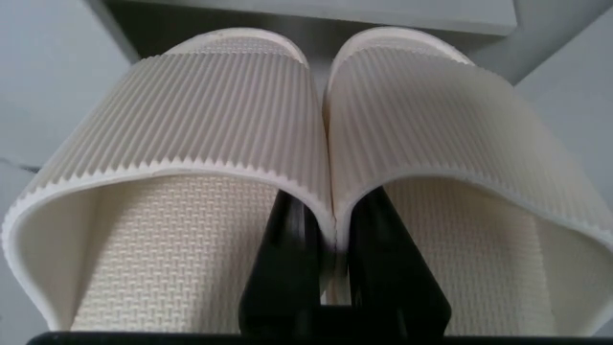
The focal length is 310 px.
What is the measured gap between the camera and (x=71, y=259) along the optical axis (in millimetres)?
112

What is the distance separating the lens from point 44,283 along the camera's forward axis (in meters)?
0.102

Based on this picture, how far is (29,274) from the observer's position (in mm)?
95

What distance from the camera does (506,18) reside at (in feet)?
0.692
